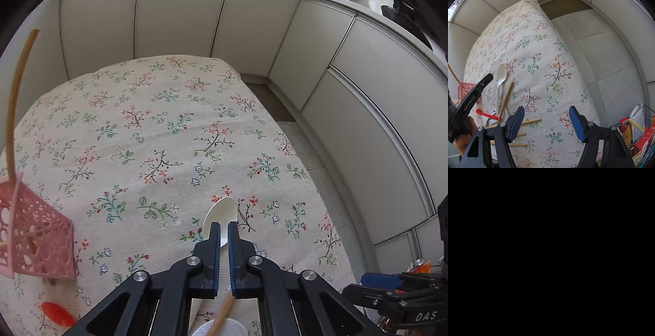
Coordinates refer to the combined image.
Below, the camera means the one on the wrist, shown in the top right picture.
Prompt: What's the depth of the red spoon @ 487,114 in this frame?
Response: 0.221 meters.

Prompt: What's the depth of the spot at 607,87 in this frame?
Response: 0.417 meters.

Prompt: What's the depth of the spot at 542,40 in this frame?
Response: 0.192 meters.

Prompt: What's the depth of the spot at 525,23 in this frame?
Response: 0.224 meters.

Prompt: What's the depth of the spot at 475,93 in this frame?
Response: 0.091 meters.

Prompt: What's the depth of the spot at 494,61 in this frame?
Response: 0.241 meters.

